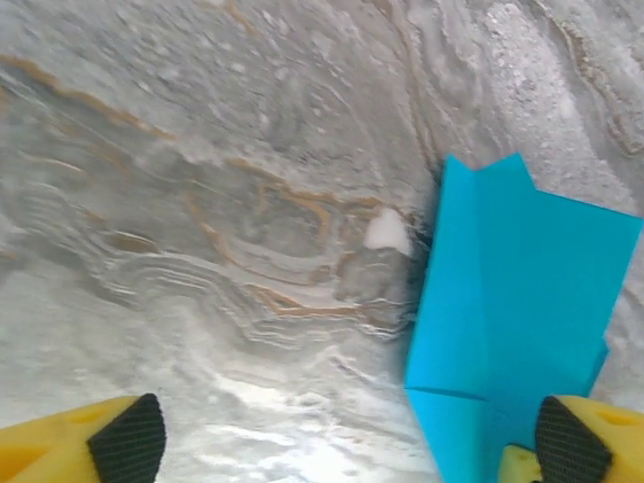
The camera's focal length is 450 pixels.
What lateral offset separates the paper plane at (520, 298) from the gripper's fingertips, in cm? -> right by 7.4 cm
